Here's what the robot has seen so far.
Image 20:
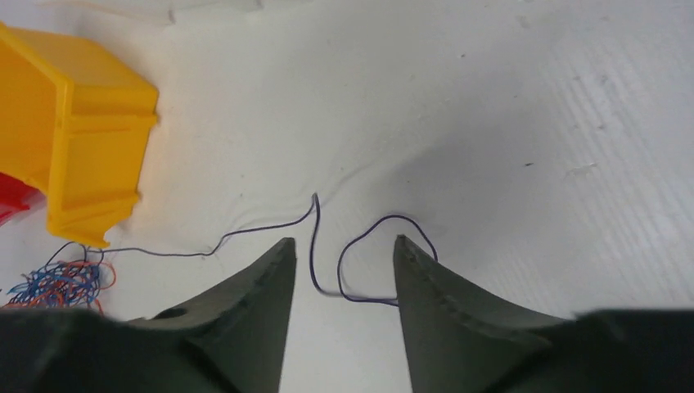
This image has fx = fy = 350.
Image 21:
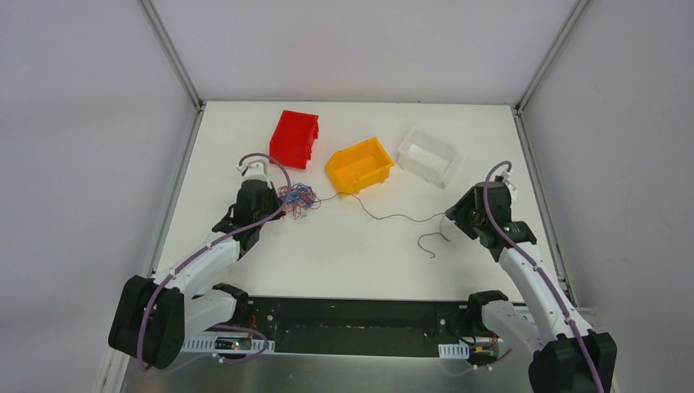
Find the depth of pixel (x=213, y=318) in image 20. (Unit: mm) ~66 millimetres.
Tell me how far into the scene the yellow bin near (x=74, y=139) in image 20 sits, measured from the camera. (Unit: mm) ~269 millimetres.
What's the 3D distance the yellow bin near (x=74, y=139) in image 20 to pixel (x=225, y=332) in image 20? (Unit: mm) ~285 millimetres.
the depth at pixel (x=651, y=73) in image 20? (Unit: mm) ~164 millimetres.
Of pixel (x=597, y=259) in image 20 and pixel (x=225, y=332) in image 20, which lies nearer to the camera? Pixel (x=225, y=332) in image 20.
